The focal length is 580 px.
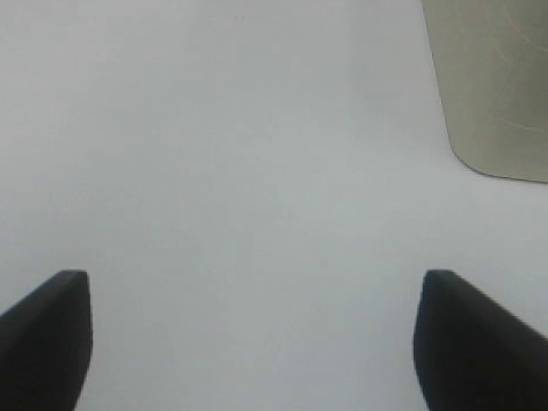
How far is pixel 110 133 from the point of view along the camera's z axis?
40.2 centimetres

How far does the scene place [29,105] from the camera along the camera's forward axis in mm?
409

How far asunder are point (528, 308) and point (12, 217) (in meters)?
0.31

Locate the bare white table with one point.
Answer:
[174, 137]

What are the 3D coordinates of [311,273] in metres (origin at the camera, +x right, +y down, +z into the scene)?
(0.022, 0.041, 0.353)

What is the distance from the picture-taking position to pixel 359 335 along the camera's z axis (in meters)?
0.33

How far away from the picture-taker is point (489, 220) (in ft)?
1.30

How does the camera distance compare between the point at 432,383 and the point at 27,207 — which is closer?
the point at 432,383

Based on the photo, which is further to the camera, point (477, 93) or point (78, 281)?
point (477, 93)

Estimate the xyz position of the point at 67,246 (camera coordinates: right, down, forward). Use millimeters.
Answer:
(-122, 24, 343)

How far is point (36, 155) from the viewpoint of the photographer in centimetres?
38.2

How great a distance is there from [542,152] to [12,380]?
1.235 ft

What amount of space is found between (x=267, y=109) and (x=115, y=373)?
0.724 feet

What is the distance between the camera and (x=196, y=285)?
1.110 feet

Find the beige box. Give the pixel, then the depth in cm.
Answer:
(532, 57), 32.7 cm

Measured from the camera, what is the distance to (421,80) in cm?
47.8

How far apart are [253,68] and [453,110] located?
15.8cm

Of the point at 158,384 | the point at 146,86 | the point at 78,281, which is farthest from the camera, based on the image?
the point at 146,86

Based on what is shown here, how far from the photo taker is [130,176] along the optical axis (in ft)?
1.25
